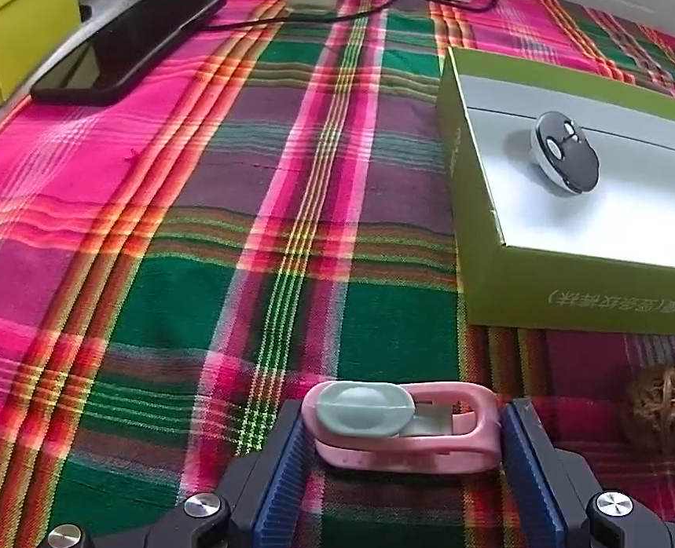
- Say whether the phone located at (132,45) is located less than 11 centimeters from the camera that shot this.
- No
- Say whether the green box located at (643,297) is located less than 8.1 centimeters from the camera that shot this.
- No
- Say whether the spot at (274,199) is located less than 40 centimeters from the camera that shot this.
- Yes
- Say whether the spot at (235,73) is located less than 12 centimeters from the camera that shot this.
- No
